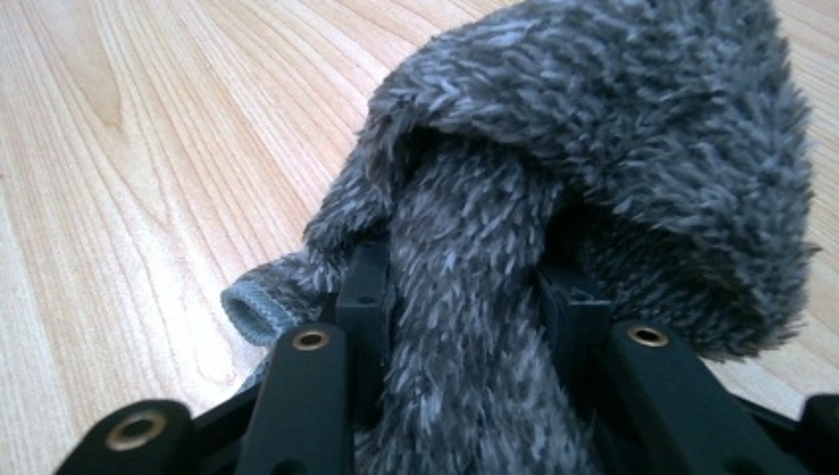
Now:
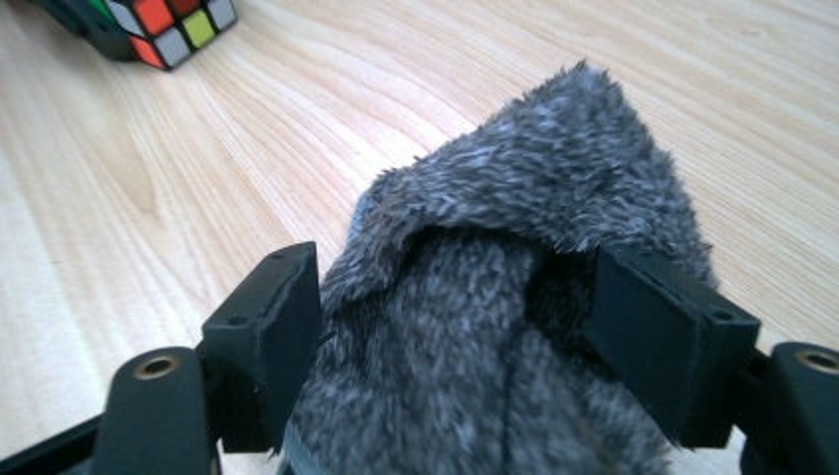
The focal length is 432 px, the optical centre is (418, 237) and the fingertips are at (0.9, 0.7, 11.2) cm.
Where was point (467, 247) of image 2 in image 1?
[473, 156]
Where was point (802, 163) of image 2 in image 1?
out of view
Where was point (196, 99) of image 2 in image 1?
[178, 4]
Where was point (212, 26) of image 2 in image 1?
out of view
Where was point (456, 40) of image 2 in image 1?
out of view
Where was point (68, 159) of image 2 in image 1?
[30, 65]
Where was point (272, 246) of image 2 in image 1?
[249, 167]
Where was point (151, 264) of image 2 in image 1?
[109, 182]
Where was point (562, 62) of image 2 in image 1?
out of view
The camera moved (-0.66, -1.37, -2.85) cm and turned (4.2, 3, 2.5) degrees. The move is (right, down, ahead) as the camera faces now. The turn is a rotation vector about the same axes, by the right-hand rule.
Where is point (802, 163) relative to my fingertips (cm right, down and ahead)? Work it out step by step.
Same point in image 1: out of view, so can't triangulate
Depth by eye ≈ 18.3 cm
Right of the camera = (x - centre x) × depth / focal length = (802 - 418) × 18.3 / 432 = 16.3 cm
Down from the camera = (y - centre y) × depth / focal length = (163 - 237) × 18.3 / 432 = -3.1 cm
Offset = (right, down, depth) - fingertips = (16.3, -3.1, 18.3) - (0.9, 0.7, 11.2) = (15.4, -3.8, 7.1) cm
Would the fingertips close on that exact spot? no
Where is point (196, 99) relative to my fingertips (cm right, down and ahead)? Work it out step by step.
Same point in image 1: (178, 4)
Lens distortion: small
Corrected for the turn = (178, 4) rotated by (-4.2, -3, -2.5) degrees = (147, 48)
Parallax in y = 48 - 99 = -51 px
Pixels from centre = 48 - 237 = -189 px
Depth = (focal length × move down - pixels from centre × move ahead) / parallax = (432 × (-1.37) - (-189) × (-2.85)) / (-51) = (-591.84 - 538.65) / (-51) = -1130.49 / (-51) = 22.2 cm
Right of the camera = (x - centre x) × depth / focal length = (196 - 418) × 22.2 / 432 = -11.4 cm
Down from the camera = (y - centre y) × depth / focal length = (99 - 237) × 22.2 / 432 = -7.1 cm
Offset = (right, down, depth) - fingertips = (-11.4, -7.1, 22.2) - (0.9, 0.7, 11.2) = (-12.3, -7.8, 11.0) cm
Would the fingertips close on that exact spot? no
